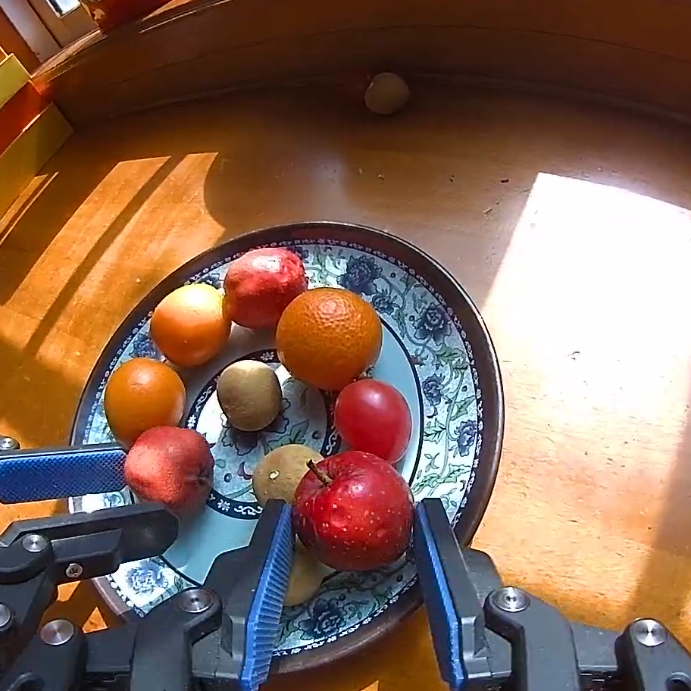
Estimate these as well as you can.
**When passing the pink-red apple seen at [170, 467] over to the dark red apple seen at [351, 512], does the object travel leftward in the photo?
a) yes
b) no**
b

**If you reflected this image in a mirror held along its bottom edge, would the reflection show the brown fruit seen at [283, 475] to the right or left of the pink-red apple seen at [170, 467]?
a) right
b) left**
a

